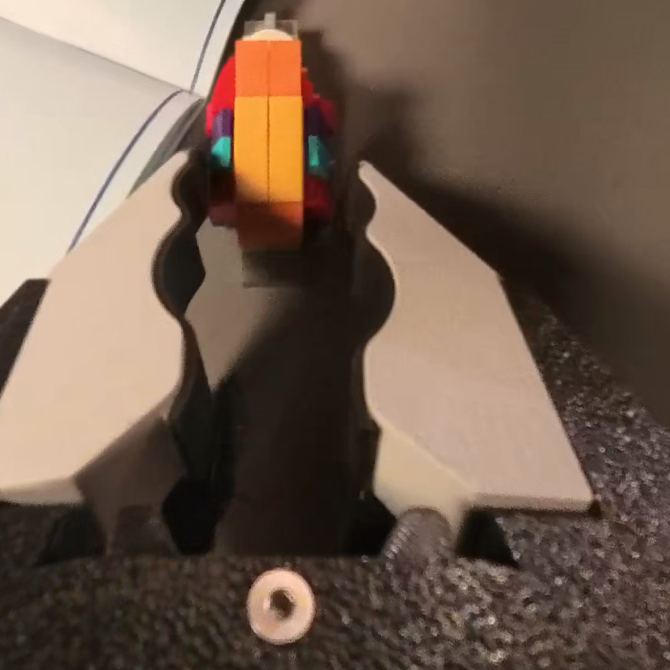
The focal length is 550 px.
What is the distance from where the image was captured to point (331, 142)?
0.503 feet

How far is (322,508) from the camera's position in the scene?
14.2 cm

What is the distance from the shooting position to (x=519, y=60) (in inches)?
6.36

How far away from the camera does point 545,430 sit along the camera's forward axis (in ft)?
0.25

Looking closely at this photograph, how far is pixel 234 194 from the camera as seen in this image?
5.01 inches

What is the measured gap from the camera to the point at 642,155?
160 mm

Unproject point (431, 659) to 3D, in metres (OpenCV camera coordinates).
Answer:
(0.007, 0.026, 0.054)

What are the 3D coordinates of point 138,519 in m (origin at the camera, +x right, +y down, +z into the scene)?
(-0.021, 0.019, 0.062)

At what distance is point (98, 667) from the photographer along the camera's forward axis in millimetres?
51

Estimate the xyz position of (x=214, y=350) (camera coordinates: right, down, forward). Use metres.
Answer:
(-0.032, 0.002, 0.144)

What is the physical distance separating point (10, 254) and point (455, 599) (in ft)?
0.42

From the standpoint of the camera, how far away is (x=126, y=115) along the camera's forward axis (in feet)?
0.45

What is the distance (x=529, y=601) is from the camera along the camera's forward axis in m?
0.06
